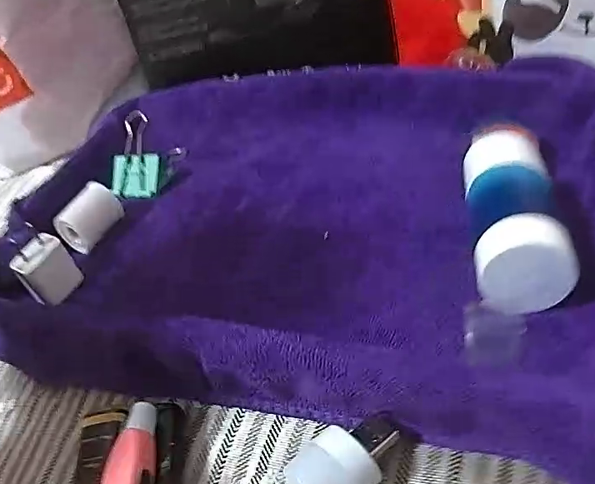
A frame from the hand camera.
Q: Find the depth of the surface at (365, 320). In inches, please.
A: About 7.6 in
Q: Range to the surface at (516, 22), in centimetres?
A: About 26.1 cm
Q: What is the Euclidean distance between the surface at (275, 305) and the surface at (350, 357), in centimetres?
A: About 7.5 cm
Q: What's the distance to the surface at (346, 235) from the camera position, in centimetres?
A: About 23.3 cm
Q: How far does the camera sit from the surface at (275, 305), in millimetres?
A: About 211 mm
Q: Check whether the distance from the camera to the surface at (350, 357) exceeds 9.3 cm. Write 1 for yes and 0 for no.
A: 1
